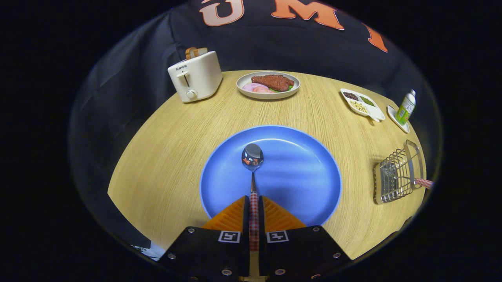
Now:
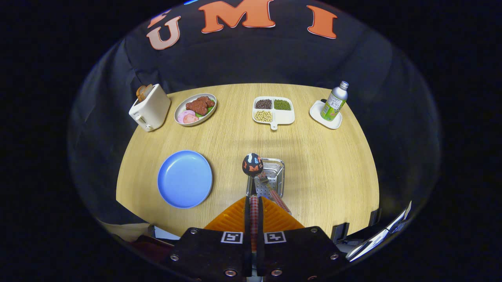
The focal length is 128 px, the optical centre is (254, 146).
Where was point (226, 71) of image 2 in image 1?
[292, 59]
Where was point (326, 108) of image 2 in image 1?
[401, 112]
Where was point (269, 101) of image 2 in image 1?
[354, 95]
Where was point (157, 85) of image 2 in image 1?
[213, 52]
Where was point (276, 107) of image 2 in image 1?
[365, 102]
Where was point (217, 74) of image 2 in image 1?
[281, 61]
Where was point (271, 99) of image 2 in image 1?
[354, 93]
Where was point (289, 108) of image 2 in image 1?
[374, 105]
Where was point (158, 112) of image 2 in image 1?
[211, 78]
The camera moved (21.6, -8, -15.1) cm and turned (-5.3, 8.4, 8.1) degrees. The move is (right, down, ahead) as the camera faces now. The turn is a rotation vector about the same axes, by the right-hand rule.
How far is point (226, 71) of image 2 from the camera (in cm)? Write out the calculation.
In image 1: (292, 59)
Lens distortion: too large to triangulate
Estimated depth ≈ 62.1 cm
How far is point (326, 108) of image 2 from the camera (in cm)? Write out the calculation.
In image 1: (401, 112)
Lens distortion: too large to triangulate
Estimated depth ≈ 39.1 cm
